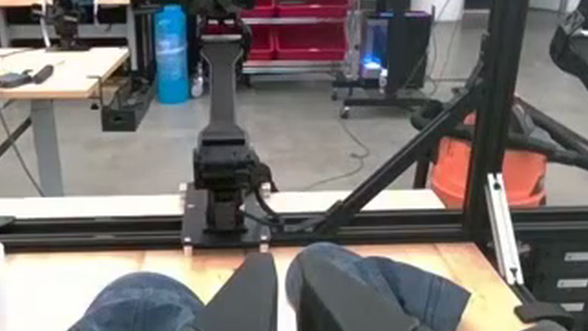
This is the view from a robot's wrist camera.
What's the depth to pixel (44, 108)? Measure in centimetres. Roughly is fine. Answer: 206
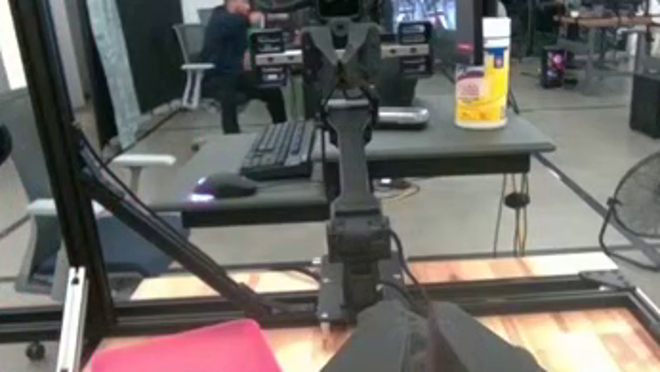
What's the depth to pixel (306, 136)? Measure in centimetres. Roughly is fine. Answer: 149
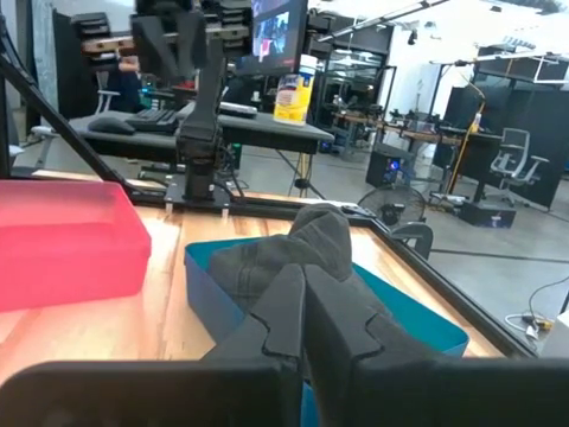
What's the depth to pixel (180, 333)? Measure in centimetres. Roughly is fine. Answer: 39
